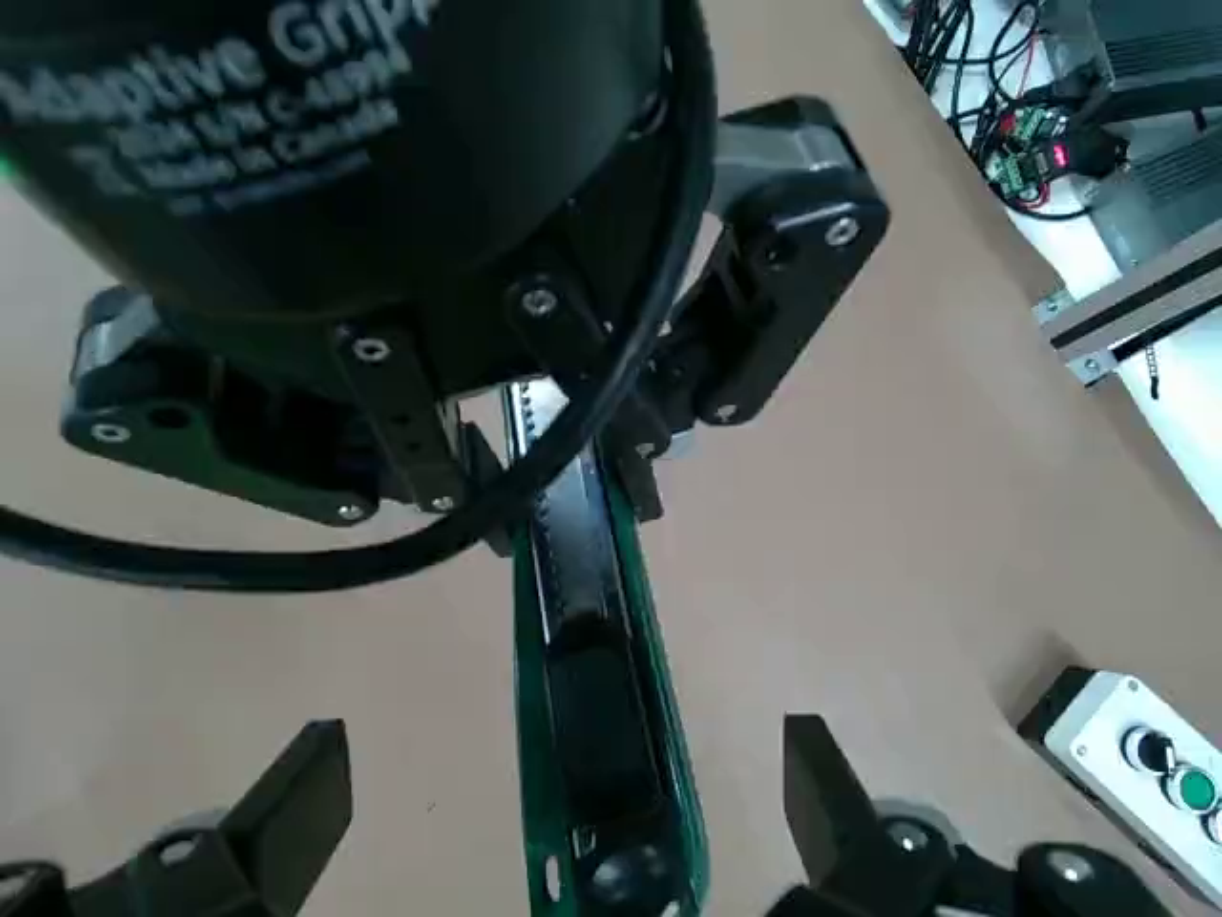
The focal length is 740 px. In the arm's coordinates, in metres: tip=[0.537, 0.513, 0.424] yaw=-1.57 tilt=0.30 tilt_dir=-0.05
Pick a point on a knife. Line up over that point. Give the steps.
Knife: pixel (594, 726)
Spot straight below the gripper: (572, 720)
Offset right in the picture ≈ 0.004 m
Offset up in the picture ≈ 0.001 m
Picture right, in the arm's axes = (cos(yaw), sin(yaw)) = (cos(-1.57), sin(-1.57)) = (0.001, -1.000)
Picture up, in the arm's axes = (-sin(yaw), cos(yaw)) = (1.000, 0.001)
Move = offset right · picture right + offset up · picture up = 0.004 · (0.001, -1.000) + 0.001 · (1.000, 0.001) = (0.001, -0.004) m
Target = tip + move = (0.537, 0.513) + (0.001, -0.004) = (0.538, 0.509) m
Distance to move = √(0.001² + (-0.004)²) = 0.004 m
Lined up already (within 0.02 m)? 0.004 < 0.02, so yes
